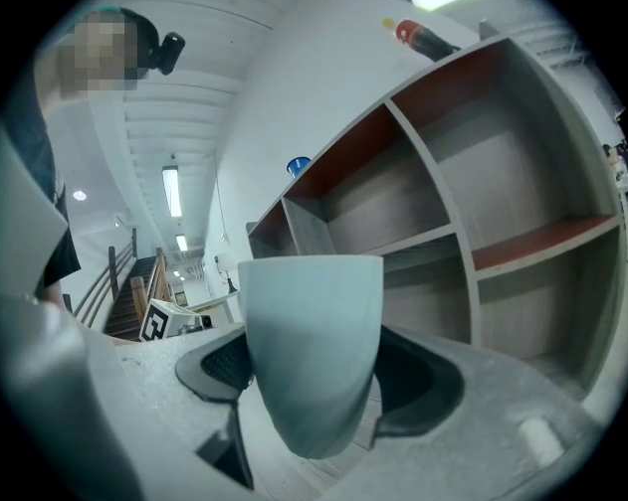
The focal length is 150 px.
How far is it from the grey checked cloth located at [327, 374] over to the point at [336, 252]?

I don't see a grey checked cloth.

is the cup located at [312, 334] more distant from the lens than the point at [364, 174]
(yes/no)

No.

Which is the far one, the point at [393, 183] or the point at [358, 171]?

The point at [358, 171].

